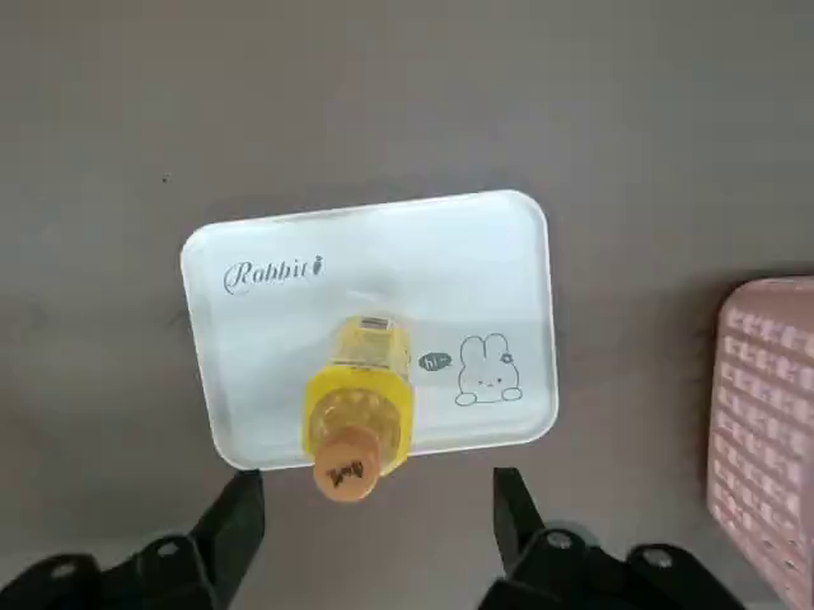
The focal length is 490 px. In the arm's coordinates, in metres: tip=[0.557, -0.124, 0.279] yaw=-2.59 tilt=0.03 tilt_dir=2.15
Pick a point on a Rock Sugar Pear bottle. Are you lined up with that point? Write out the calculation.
Rock Sugar Pear bottle: at (360, 409)
Spot straight below the gripper: (394, 369)
Error right in the picture ≈ -0.016 m
Error up in the picture ≈ -0.008 m
Picture right, in the arm's axes = (cos(yaw), sin(yaw)) = (cos(-2.59), sin(-2.59)) = (-0.852, -0.524)
Picture up, in the arm's axes = (-sin(yaw), cos(yaw)) = (0.524, -0.852)
Move = error right · picture right + error up · picture up = -0.016 · (-0.852, -0.524) + (-0.008) · (0.524, -0.852) = (0.009, 0.015) m
Goal = tip + move = (0.557, -0.124) + (0.009, 0.015) = (0.566, -0.109) m
Length of the move = √(0.009² + 0.015²) = 0.017 m
Lined up (within 0.02 m)? 0.017 < 0.02, so yes
